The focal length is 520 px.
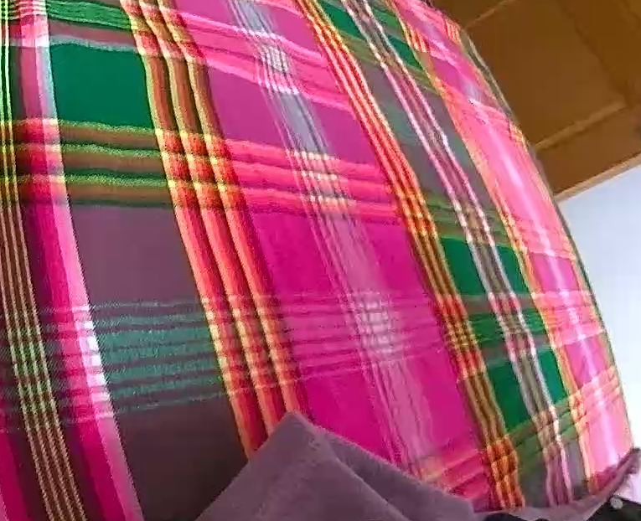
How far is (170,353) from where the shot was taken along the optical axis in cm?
14.1

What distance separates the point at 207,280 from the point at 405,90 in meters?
0.250

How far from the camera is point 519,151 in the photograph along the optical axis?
504 millimetres

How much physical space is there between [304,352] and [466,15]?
5.336 ft

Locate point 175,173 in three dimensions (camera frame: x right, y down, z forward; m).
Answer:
(-0.049, -0.032, 0.174)

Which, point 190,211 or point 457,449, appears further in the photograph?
point 457,449

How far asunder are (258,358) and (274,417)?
0.76 inches

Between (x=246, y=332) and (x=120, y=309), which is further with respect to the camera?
(x=246, y=332)

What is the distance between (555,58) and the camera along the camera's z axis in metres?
1.217

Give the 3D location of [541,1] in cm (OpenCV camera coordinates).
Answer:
(63.3, -79.5, 127.8)

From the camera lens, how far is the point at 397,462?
0.597 feet

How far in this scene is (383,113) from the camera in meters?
0.307

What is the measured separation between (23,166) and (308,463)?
119 millimetres

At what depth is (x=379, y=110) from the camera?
0.998 ft

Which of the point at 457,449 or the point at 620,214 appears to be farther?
the point at 620,214

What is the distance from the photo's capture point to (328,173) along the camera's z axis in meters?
0.235

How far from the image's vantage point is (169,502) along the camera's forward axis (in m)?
0.119

